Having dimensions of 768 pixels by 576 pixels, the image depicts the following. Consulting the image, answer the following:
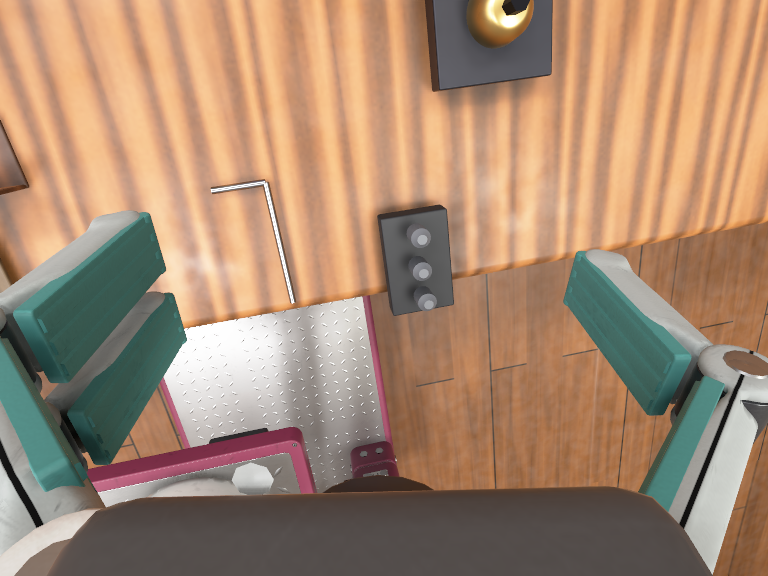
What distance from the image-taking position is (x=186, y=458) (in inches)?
18.71

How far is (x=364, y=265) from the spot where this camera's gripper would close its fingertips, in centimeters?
34.8

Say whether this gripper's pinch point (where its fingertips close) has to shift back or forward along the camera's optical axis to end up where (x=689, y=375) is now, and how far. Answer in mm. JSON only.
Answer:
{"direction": "back", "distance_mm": 37}

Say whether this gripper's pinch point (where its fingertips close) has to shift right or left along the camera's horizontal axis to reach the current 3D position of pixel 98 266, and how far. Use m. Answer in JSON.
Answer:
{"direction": "left", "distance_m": 0.060}

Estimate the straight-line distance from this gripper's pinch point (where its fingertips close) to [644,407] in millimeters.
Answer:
77

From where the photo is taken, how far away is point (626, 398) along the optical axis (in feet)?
5.32

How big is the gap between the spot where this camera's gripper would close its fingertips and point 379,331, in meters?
1.23

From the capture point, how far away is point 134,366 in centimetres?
11.1

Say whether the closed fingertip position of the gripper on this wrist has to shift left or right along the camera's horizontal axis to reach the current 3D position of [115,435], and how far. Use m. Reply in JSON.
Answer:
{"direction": "left", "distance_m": 0.060}

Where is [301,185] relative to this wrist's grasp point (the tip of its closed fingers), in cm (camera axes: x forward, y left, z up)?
(30.6, 7.9, 10.0)

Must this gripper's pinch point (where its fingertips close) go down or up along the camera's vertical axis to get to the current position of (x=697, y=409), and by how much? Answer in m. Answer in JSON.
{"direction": "down", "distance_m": 0.024}

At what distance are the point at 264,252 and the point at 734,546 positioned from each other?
2717 mm

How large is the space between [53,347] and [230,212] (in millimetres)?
376

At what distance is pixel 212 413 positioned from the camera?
109.9 centimetres

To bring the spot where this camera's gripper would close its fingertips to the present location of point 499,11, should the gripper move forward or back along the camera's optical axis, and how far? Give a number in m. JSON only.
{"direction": "forward", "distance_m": 0.221}

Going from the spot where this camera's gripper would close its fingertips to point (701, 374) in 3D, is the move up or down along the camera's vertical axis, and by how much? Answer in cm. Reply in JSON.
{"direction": "down", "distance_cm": 2.1}

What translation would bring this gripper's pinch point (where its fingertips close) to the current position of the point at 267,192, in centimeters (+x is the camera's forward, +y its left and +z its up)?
(29.7, 11.1, 9.1)

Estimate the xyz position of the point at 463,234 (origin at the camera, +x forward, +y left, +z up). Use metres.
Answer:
(0.485, -0.088, 0.059)

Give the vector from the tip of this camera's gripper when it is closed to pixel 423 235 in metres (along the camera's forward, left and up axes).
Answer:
(0.289, -0.042, 0.048)

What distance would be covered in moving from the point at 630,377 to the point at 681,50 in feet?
1.65
